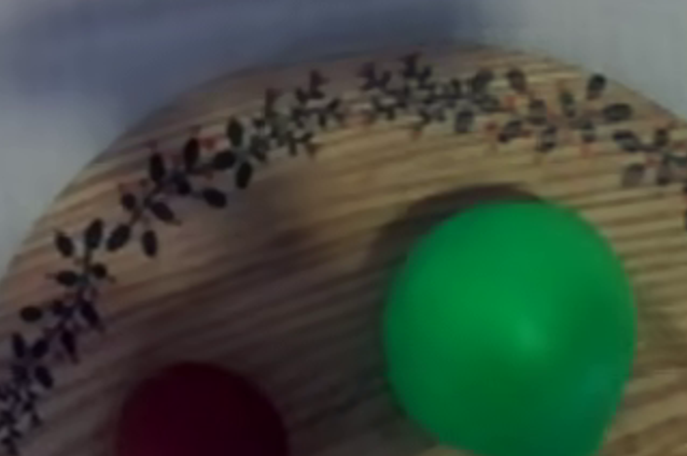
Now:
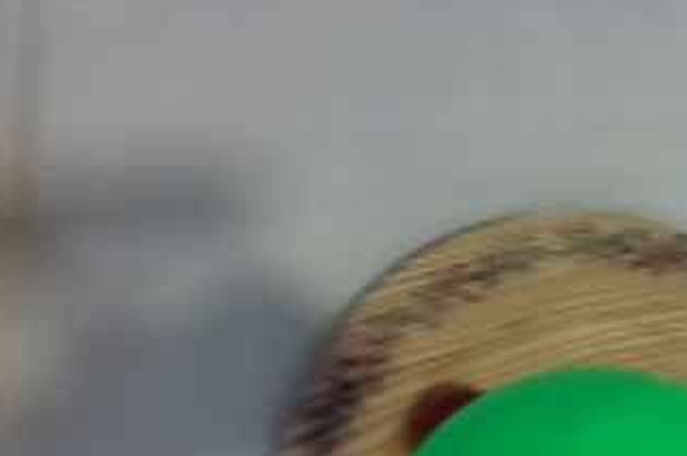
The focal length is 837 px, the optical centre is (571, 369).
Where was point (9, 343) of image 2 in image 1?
out of view
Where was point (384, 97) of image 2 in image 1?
out of view
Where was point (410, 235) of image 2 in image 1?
[137, 88]
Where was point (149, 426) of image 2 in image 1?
out of view
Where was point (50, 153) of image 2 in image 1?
out of view
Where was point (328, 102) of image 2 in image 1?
out of view
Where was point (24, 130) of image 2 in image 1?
out of view
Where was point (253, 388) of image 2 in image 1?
out of view
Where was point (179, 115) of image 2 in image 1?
out of view
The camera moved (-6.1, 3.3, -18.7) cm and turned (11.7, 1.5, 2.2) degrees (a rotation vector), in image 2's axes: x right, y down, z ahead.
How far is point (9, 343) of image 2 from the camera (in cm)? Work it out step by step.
In image 1: out of view, so can't triangulate
Depth by eye ≈ 36.1 cm
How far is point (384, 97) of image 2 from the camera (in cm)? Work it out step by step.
In image 1: out of view, so can't triangulate
Depth by eye ≈ 42.0 cm
